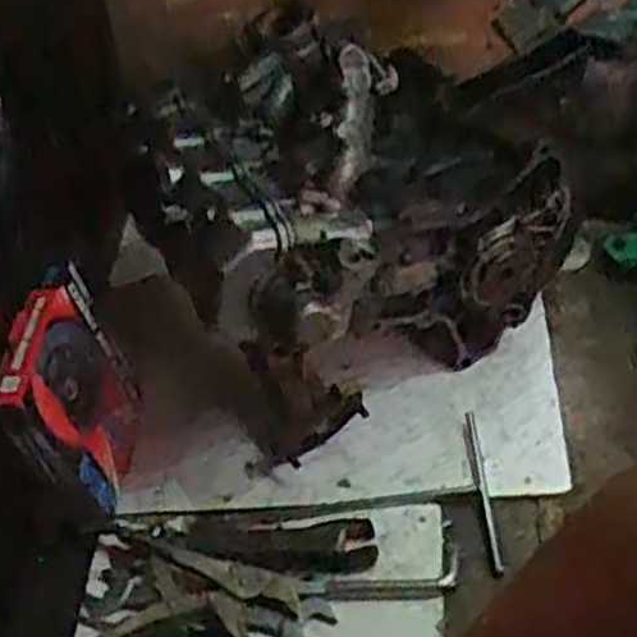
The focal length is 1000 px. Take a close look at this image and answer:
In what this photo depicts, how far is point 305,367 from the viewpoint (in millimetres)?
1015

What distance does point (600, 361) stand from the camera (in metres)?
1.909

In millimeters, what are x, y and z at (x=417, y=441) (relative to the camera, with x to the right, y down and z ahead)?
(106, 132, 1063)

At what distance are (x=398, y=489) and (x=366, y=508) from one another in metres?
0.049

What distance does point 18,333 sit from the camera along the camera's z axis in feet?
3.085

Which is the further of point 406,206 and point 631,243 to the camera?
point 631,243

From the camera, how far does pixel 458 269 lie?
1.032 metres

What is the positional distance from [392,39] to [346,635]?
0.754m

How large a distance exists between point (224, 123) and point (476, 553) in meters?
0.481

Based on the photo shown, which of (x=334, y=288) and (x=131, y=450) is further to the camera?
(x=131, y=450)

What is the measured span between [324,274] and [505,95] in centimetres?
32.5

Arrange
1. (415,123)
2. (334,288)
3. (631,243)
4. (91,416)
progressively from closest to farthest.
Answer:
1. (334,288)
2. (91,416)
3. (415,123)
4. (631,243)

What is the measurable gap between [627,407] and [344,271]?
1146 mm

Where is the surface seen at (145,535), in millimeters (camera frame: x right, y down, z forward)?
(-177, 221, 1013)

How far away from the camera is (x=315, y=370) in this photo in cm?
102.5

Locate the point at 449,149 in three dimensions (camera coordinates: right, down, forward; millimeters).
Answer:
(137, -176, 1051)

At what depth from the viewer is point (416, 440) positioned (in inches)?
41.88

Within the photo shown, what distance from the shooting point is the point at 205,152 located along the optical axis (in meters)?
0.968

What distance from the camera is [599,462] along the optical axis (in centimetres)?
182.7

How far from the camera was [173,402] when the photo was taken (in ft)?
3.522

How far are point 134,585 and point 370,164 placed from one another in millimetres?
470

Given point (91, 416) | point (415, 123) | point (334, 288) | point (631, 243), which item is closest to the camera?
point (334, 288)

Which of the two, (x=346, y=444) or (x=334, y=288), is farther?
(x=346, y=444)
